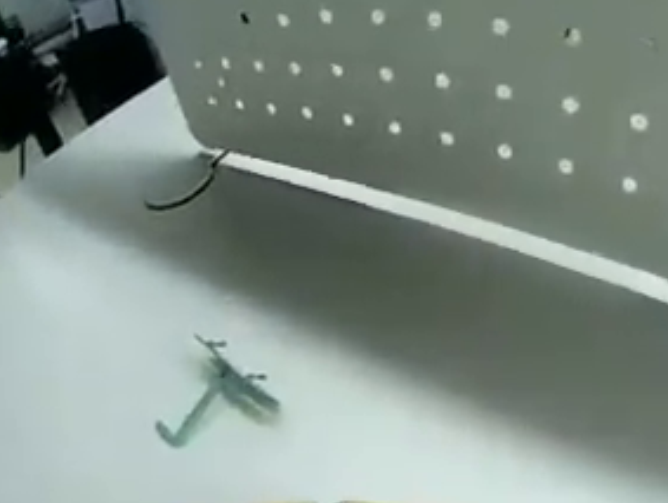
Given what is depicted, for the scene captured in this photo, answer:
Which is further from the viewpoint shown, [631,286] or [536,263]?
[536,263]

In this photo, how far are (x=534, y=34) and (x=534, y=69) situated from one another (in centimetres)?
1.3

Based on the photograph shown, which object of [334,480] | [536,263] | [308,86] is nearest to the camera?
[334,480]

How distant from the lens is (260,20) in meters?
0.218

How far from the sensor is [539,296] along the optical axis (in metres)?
0.195

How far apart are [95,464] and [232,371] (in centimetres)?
7.1

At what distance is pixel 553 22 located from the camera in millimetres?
141

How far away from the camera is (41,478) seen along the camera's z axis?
6.71 inches

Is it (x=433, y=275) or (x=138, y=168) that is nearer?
(x=433, y=275)

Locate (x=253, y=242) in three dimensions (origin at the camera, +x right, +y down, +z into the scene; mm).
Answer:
(-41, -5, 257)

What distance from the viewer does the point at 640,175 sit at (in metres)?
0.155

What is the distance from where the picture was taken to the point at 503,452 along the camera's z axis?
0.494ft

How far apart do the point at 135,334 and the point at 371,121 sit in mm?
149

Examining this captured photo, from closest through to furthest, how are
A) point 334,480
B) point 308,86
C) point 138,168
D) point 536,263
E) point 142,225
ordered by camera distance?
point 334,480
point 536,263
point 308,86
point 142,225
point 138,168

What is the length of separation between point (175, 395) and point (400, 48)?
168mm

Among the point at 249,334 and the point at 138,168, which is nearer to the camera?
the point at 249,334

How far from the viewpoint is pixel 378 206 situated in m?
0.258

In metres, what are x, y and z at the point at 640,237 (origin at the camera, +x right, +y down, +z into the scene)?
(0.121, -0.006, 0.170)

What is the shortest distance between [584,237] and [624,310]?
0.035 m

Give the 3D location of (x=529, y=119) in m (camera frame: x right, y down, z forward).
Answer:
(0.073, -0.049, 0.171)

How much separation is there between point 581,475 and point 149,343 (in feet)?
0.615

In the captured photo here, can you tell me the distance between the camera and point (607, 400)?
0.154 meters

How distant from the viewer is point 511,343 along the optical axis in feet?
0.596
